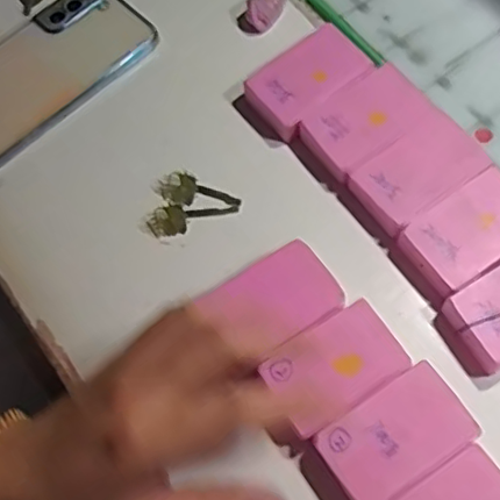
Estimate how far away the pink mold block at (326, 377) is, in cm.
33.5
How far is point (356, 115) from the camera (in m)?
0.380
